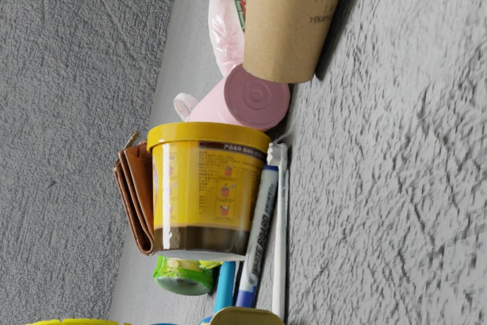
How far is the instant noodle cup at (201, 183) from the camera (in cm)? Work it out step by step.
Edges: (208, 122), (208, 260)
Physical size across the line of sight ~ 13.0 cm
Apparent size = 260 - 122 = 138 px
Focal length ~ 730 px
Depth = focal length * physical size / apparent size = 730 * 13.0 / 138 = 68.8 cm
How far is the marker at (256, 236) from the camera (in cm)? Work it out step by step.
Edges: (273, 165), (244, 307)
Physical size across the line of sight ~ 12.8 cm
Apparent size = sqrt((273 - 244)**2 + (307 - 165)**2) = 145 px
Depth = focal length * physical size / apparent size = 730 * 12.8 / 145 = 64.4 cm
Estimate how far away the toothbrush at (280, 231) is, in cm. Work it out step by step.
Edges: (278, 143), (282, 319)
Physical size across the line of sight ~ 14.2 cm
Apparent size = sqrt((282 - 278)**2 + (319 - 143)**2) = 176 px
Depth = focal length * physical size / apparent size = 730 * 14.2 / 176 = 58.9 cm
